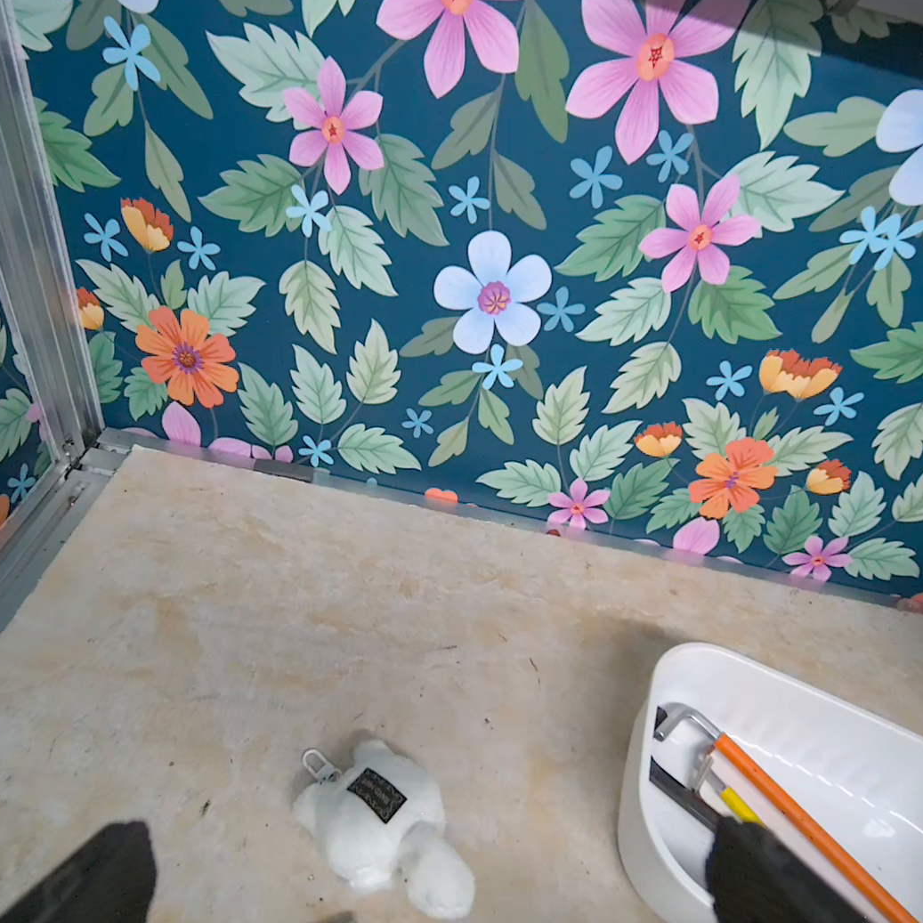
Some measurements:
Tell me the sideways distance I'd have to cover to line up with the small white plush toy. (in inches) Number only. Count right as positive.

-1.5

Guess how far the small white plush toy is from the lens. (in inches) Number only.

12.5

